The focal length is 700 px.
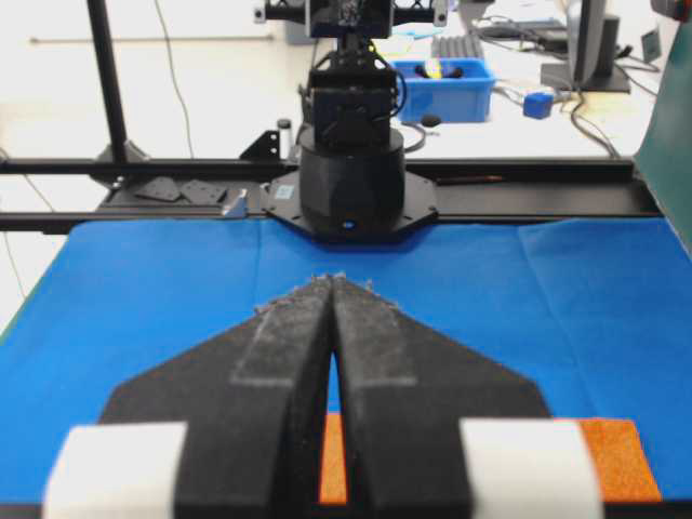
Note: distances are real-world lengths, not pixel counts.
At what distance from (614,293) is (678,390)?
0.152m

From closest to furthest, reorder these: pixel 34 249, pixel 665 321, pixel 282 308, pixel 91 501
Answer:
1. pixel 91 501
2. pixel 282 308
3. pixel 665 321
4. pixel 34 249

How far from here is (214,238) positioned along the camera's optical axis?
82.1cm

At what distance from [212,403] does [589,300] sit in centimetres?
67.9

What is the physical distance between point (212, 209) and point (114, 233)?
121mm

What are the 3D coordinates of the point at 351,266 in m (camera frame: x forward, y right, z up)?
(0.764, 0.011, 0.003)

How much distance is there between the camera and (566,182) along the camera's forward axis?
94.0 cm

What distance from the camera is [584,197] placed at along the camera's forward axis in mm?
896

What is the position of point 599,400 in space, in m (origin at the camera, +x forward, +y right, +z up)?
(0.578, 0.212, -0.108)

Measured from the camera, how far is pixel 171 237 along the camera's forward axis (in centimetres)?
82.0

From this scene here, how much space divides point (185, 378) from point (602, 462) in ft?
1.565

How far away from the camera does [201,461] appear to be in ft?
0.253

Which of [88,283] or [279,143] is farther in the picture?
[279,143]

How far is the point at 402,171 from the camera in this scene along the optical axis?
804 millimetres

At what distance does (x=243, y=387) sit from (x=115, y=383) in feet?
1.766

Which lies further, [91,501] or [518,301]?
[518,301]

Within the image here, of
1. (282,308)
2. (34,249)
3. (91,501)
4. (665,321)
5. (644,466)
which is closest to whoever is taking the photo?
(91,501)

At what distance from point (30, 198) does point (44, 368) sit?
1.296ft

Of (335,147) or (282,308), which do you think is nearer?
(282,308)

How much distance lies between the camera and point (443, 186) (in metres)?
0.924

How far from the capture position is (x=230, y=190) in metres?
0.919

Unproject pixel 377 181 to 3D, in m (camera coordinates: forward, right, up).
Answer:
(0.773, 0.040, 0.097)

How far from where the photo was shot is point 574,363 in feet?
2.031
